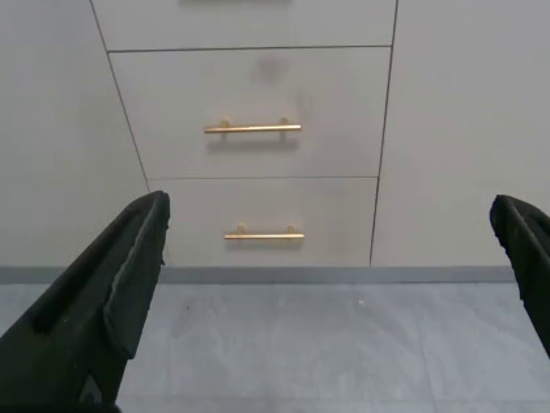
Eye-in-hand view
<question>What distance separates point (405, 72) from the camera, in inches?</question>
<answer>24.1 inches or so.</answer>
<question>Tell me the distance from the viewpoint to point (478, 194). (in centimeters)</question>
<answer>Roughly 74.4 centimeters from the viewpoint.</answer>
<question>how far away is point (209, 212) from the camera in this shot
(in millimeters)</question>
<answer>Estimated at 813 millimeters.</answer>
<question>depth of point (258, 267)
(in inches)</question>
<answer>It's 36.7 inches away.</answer>
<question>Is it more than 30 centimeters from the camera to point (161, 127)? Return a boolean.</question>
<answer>True</answer>
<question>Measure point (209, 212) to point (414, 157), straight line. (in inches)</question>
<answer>About 15.1 inches, straight-line.</answer>
